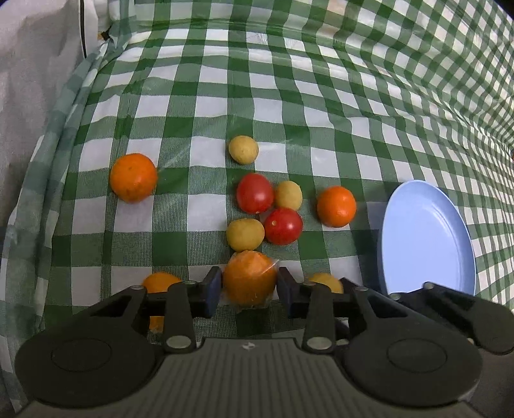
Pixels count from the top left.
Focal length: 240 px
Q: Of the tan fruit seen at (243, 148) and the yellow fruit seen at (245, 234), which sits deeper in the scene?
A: the tan fruit
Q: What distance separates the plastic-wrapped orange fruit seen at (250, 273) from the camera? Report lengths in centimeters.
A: about 13.6 centimetres
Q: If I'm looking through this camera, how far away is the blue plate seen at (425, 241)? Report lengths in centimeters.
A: about 23.2 centimetres
